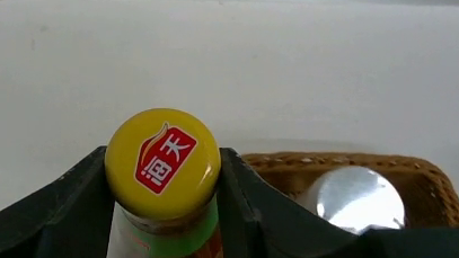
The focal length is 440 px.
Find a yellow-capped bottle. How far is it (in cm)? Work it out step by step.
Pixel: (162, 153)
Endpoints: (114, 194), (213, 194)
Apparent size = 213 − 114 = 99 px
True size ≈ 2.7 cm
Depth = focal length × true size / apparent size = 440 × 2.7 / 99 = 12.0 cm
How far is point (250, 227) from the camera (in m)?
0.08
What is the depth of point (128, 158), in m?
0.12
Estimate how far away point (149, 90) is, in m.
0.48
